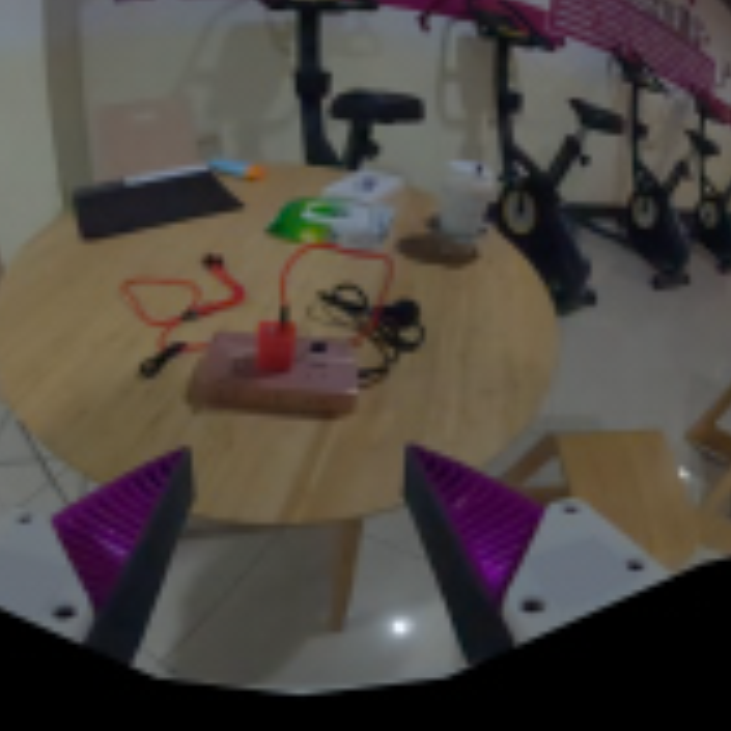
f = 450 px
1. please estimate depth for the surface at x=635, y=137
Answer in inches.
99.2 inches
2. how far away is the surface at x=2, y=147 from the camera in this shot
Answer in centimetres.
120.9 centimetres
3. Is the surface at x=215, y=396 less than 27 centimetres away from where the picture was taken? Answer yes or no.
no
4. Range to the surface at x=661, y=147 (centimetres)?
303.0 centimetres
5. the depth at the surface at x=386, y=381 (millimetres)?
518 millimetres
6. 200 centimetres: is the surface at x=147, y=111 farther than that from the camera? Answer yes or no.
no
